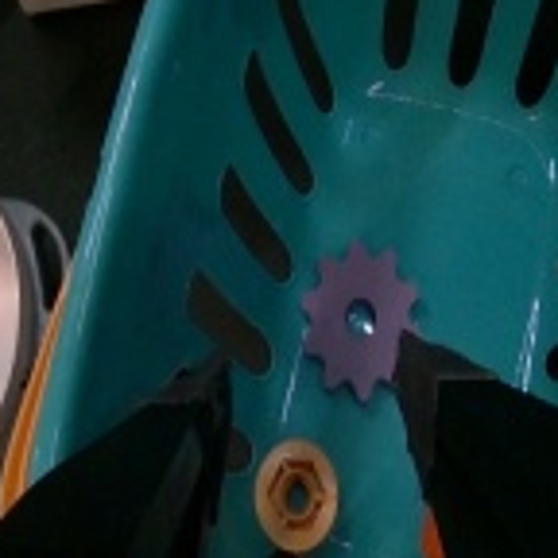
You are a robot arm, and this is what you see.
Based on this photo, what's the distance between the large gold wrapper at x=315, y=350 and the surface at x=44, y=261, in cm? The camera can't see the large gold wrapper from here.
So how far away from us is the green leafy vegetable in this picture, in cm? I can't spot any green leafy vegetable.
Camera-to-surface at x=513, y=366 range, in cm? 25.3 centimetres
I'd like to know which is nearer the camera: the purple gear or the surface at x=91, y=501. The surface at x=91, y=501
